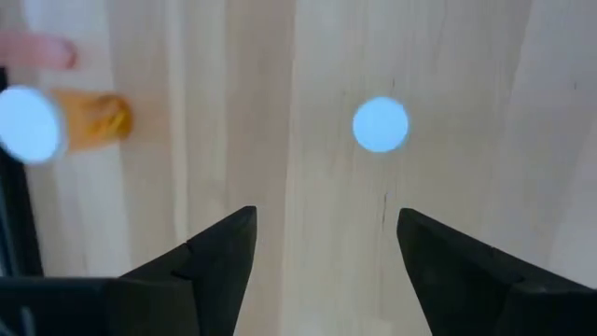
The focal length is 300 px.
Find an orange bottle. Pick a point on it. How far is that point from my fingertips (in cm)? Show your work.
Where the fingertips would meet: pixel (329, 223), depth ≈ 11.0 cm
Orange bottle: pixel (93, 121), depth ≈ 20.4 cm
Ahead = object depth − fingertip depth = 20.4 − 11.0 = 9.4 cm
Right of the fingertips ≈ -15.2 cm
Down from the fingertips ≈ -5.3 cm
Distance = √(ahead² + right² + down²) = √(9.4² + (-15.2)² + (-5.3)²) = 18.6 cm
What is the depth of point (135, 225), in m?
0.261
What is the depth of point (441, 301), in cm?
8.0
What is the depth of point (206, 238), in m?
0.077
